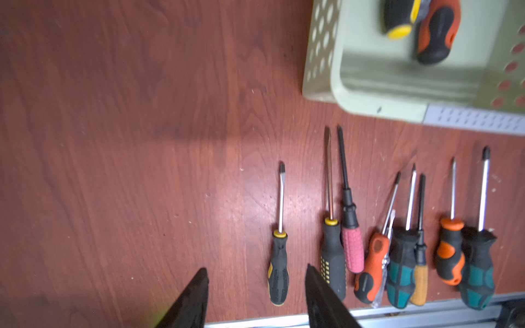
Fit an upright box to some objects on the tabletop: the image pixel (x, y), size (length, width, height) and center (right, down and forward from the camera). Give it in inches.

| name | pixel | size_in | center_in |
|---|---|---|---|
| pink handled screwdriver | [352, 241] | [6.1, 0.8, 0.9] | [3.9, 1.6, 8.2] |

